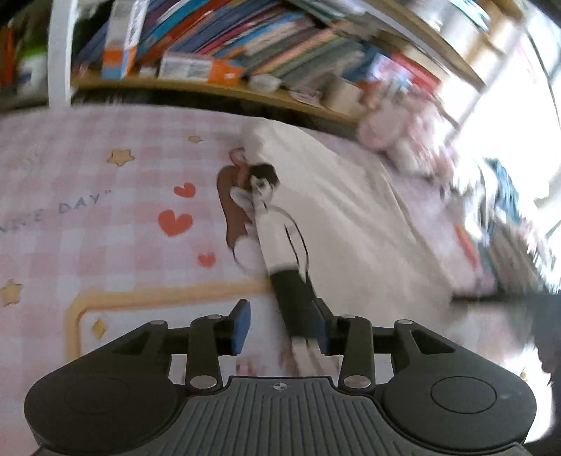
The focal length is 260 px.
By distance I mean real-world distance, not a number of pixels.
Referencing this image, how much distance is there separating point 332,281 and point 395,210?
19.0 cm

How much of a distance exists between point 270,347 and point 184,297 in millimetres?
78

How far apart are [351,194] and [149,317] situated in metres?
0.282

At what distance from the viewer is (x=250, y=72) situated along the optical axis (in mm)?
439

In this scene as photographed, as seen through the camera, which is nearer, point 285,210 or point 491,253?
point 285,210

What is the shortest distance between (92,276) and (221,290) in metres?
0.111

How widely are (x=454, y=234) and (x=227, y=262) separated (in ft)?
1.558

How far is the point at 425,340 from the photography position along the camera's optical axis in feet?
0.250

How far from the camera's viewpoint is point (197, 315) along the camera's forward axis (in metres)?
0.187

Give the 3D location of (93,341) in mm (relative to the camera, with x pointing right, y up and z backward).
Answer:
(-133, -71, -141)

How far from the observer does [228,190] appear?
0.289 m

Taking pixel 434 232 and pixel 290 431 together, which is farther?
pixel 434 232

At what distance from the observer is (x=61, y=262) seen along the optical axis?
6.39 inches

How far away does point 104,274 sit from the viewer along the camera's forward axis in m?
0.176

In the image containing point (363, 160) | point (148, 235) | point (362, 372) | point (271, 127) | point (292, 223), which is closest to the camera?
point (362, 372)

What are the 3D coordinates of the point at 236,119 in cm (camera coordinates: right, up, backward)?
(-7.6, 20.9, -41.0)

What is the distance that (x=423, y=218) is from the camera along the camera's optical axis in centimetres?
44.0

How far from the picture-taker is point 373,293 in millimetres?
238

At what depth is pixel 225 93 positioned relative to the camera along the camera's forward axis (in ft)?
1.328

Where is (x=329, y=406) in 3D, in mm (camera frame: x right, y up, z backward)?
(11, -37, -50)

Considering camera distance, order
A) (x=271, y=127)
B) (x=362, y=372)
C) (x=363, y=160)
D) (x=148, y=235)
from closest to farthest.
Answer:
(x=362, y=372) < (x=148, y=235) < (x=271, y=127) < (x=363, y=160)

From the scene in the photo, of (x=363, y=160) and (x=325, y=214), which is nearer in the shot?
(x=325, y=214)

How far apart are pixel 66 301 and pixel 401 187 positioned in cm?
55.4
